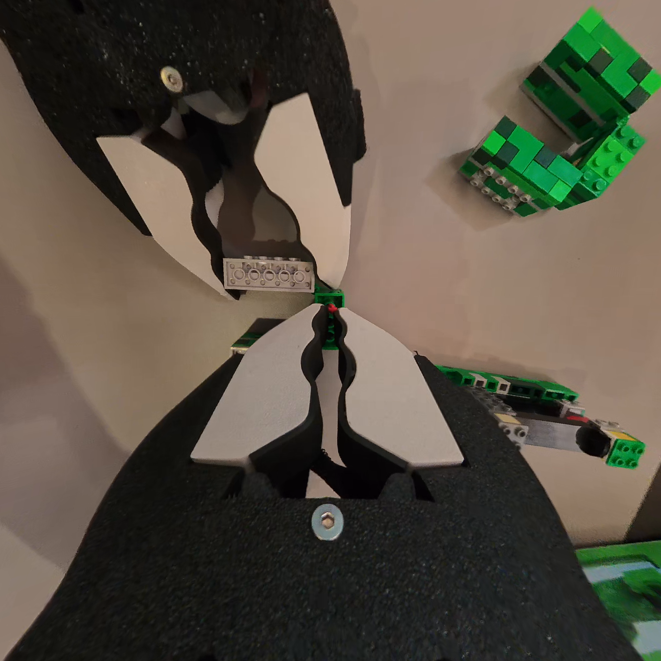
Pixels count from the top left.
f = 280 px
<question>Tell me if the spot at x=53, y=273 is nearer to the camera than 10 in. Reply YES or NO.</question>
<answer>YES</answer>
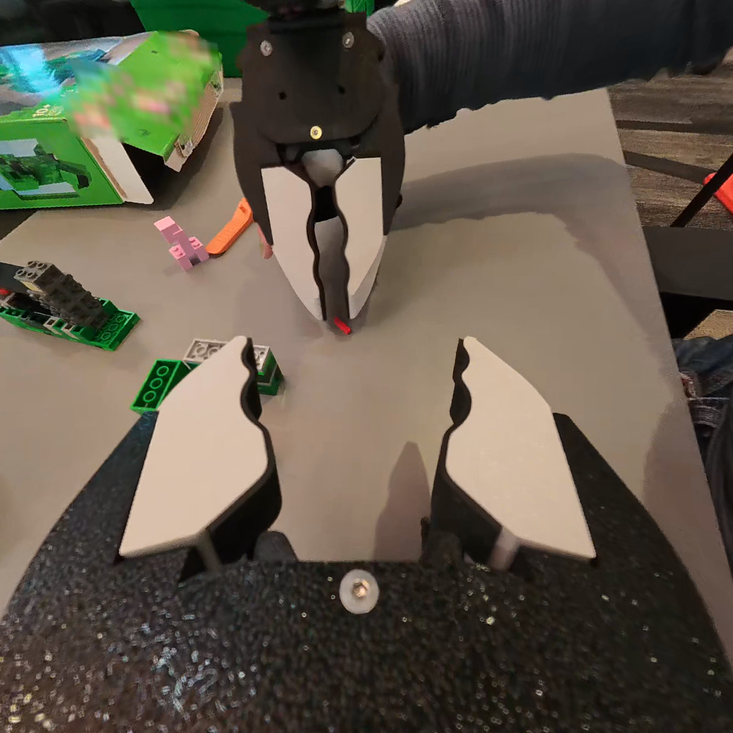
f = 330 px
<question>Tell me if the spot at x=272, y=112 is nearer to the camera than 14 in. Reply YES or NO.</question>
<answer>YES</answer>
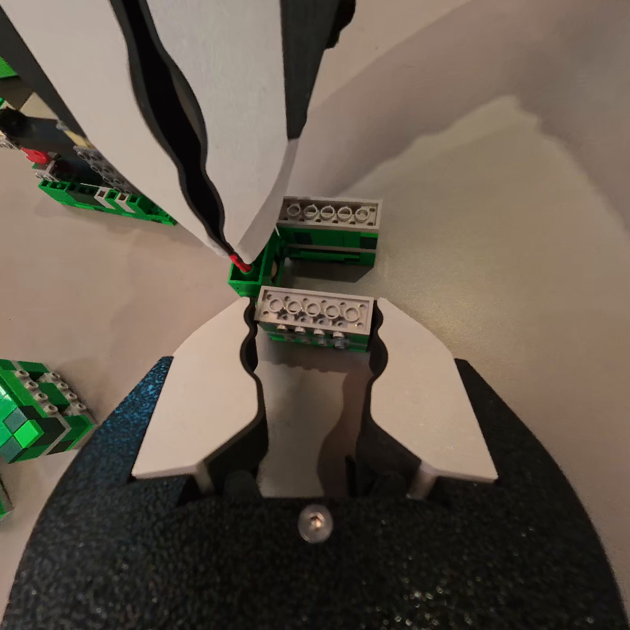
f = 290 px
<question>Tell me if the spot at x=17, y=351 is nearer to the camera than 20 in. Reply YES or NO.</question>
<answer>YES</answer>
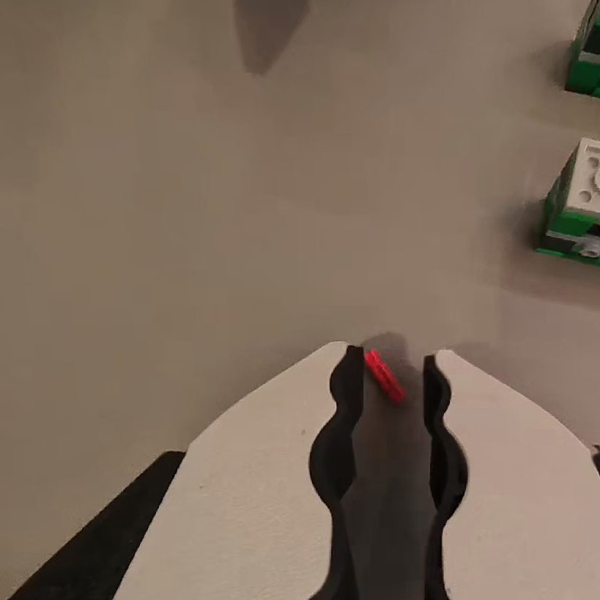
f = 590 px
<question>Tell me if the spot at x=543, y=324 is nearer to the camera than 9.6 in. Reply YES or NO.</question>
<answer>YES</answer>
